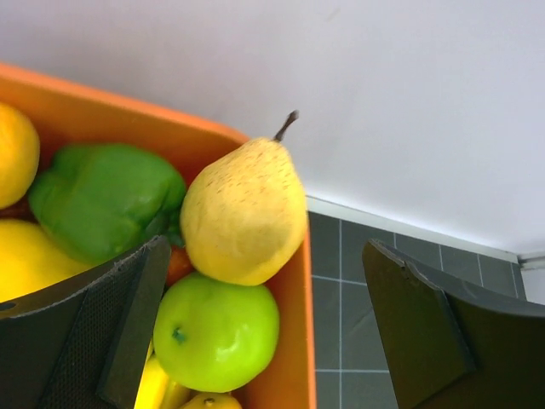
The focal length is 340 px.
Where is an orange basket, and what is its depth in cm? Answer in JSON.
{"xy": [66, 111], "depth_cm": 18.6}
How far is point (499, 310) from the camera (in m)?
0.068
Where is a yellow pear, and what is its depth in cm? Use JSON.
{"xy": [243, 215], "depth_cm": 17.1}
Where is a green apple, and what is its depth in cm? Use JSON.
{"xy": [216, 328], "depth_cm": 18.7}
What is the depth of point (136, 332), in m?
0.114
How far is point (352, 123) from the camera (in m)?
0.305
